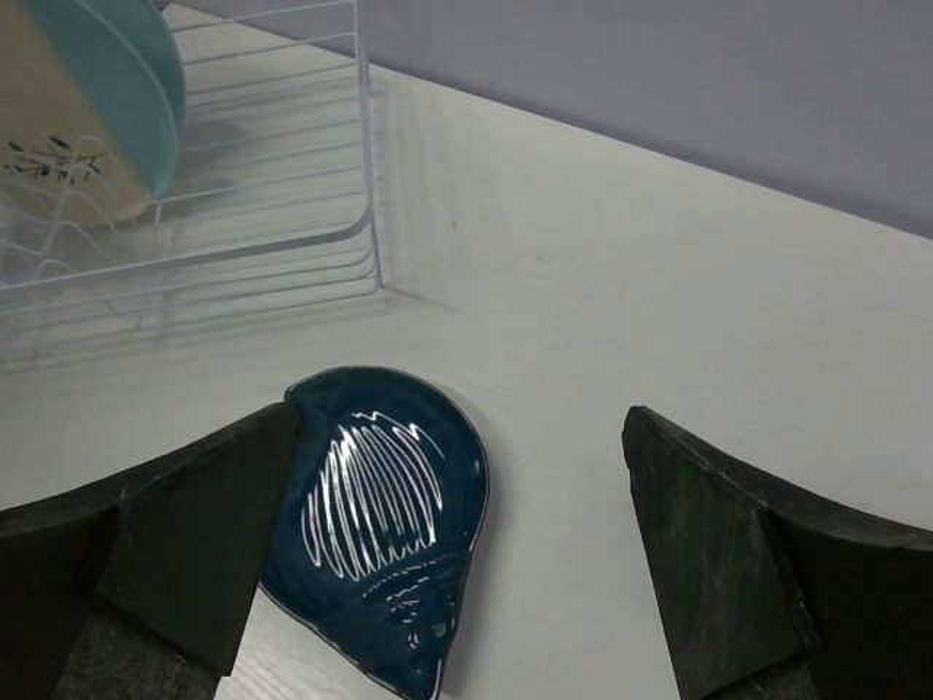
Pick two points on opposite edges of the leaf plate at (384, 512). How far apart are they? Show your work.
True size ≈ 18.0 cm
Opposite edges: (356, 667), (397, 371)
Size in the image = √((397 − 356)² + (667 − 371)²) = 299 px
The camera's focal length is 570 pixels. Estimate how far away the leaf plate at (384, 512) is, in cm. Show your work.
Distance from the camera = focal length × true size ÷ size in the image = 570 × 18.0 ÷ 299 = 34.3 cm
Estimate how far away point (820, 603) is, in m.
0.06
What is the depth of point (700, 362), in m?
0.41
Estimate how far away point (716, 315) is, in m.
0.42
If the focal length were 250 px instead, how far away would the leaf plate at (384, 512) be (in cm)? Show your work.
Distance from the camera = focal length × true size ÷ size in the image = 250 × 18.0 ÷ 299 = 15.1 cm
